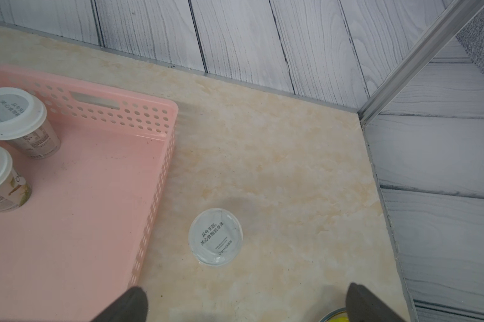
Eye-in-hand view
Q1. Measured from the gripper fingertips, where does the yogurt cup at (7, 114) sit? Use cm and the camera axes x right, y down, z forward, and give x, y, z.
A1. (-30.9, -11.6, 17.2)

